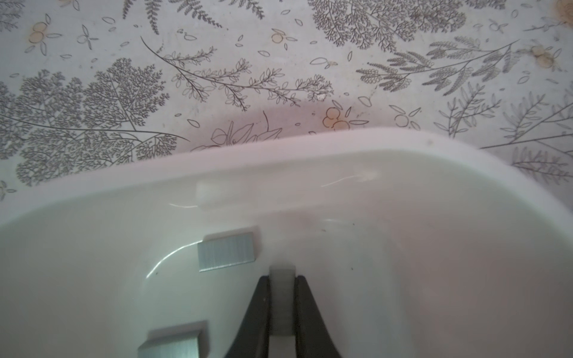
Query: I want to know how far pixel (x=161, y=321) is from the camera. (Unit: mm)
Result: About 94 mm
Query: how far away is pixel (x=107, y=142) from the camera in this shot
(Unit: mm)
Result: About 119 mm
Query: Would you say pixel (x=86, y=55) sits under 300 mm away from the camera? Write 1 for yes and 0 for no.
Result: 1
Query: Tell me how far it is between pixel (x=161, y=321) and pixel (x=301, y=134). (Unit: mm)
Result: About 113 mm
